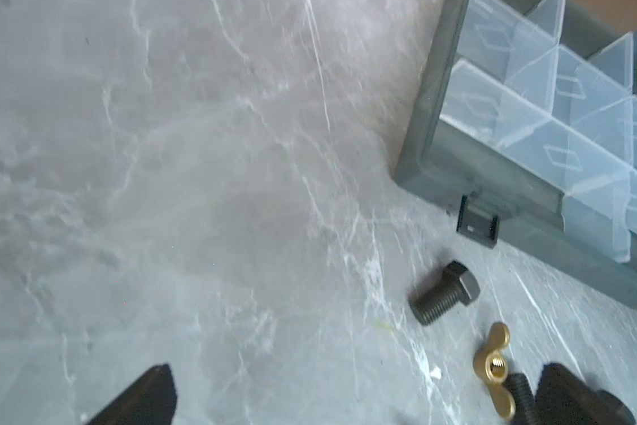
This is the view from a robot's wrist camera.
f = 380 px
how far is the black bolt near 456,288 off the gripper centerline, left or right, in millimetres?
From here, 62 mm right.

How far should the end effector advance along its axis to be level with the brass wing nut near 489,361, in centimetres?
10 cm more.

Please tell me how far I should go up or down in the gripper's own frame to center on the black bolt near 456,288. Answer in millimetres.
Move 77 mm down.

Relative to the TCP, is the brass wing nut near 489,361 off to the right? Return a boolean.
True

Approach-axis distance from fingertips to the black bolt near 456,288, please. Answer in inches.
Roughly 5 in.

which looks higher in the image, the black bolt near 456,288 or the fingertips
The black bolt near 456,288 is higher in the image.

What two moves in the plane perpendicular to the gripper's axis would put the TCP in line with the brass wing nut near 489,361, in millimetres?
You'd move 84 mm right and 117 mm down.

